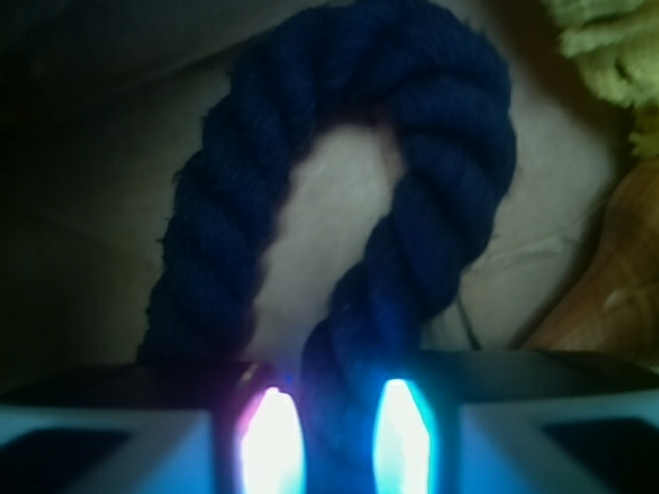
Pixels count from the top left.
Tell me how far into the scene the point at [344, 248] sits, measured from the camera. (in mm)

About 73 millimetres from the camera.

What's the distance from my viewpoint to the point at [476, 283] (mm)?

73 millimetres.

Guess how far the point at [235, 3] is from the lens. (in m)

About 0.072 metres from the camera.

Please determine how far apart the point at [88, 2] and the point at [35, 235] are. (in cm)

Approximately 4.9 centimetres.

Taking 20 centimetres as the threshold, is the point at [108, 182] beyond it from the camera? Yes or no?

No

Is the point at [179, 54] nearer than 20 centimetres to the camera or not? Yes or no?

Yes

